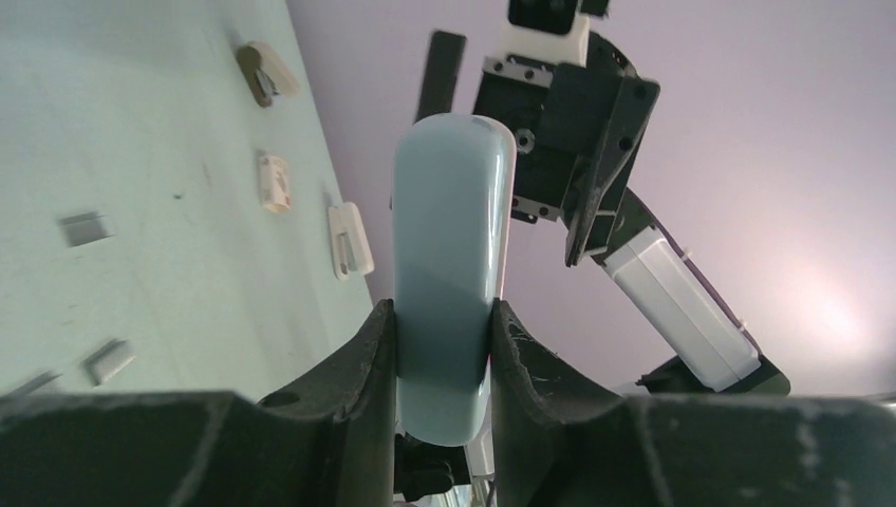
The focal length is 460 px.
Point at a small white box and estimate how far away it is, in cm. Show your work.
Position in the image: (272, 166)
Edges: (271, 156), (277, 212)
Size in the image = √((277 - 271)² + (212 - 156)²) = 56 px
True size ≈ 5.9 cm
Depth = focal length · true size / size in the image = 460 · 5.9 / 56 = 48.5 cm
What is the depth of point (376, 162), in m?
0.737
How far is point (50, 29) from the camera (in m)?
0.268
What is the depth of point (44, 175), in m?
0.245
